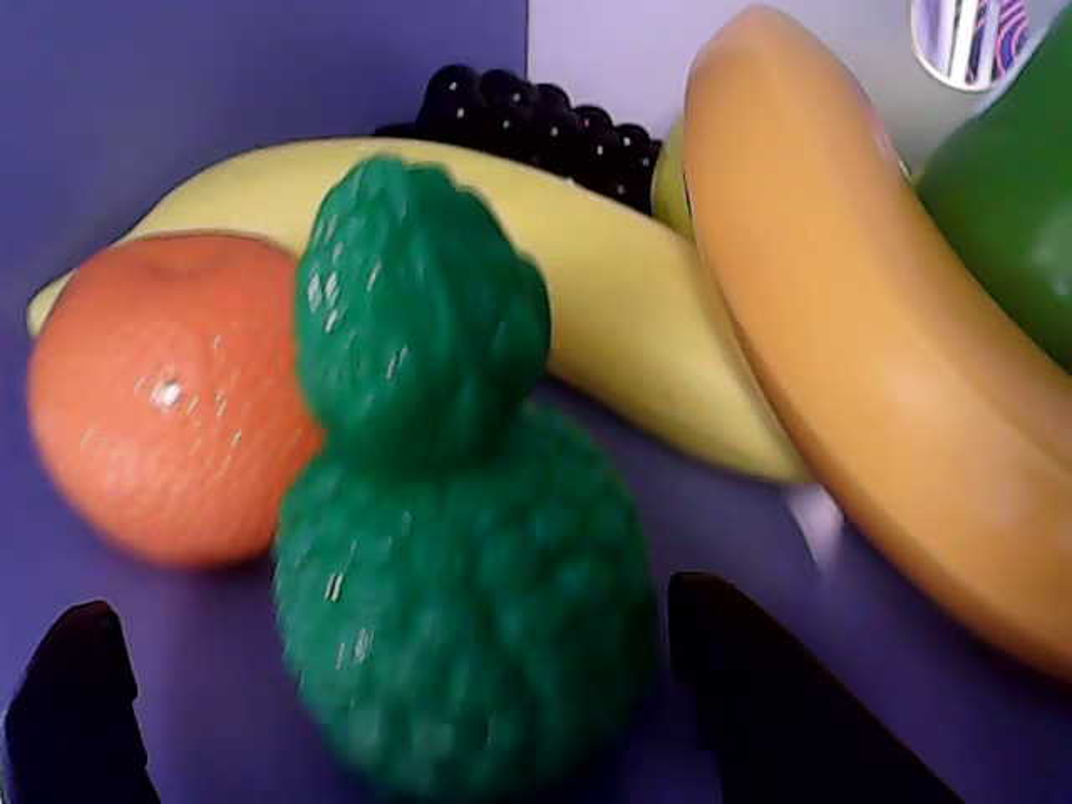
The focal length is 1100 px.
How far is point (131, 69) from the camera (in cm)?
23.7
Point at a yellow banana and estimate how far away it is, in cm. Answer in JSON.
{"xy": [620, 320], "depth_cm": 18.0}
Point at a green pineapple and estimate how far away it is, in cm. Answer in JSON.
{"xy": [461, 555], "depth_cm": 10.5}
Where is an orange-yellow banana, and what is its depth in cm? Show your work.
Location: (855, 335)
Endpoints: (789, 432), (984, 291)
Size in pixels = √((984 − 789)² + (432 − 291)²) = 241 px
Real size ≈ 3.3 cm
Depth = focal length × real size / size in pixels = 1100 × 3.3 / 241 = 15.1 cm
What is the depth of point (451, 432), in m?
0.104
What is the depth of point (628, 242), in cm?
18.6
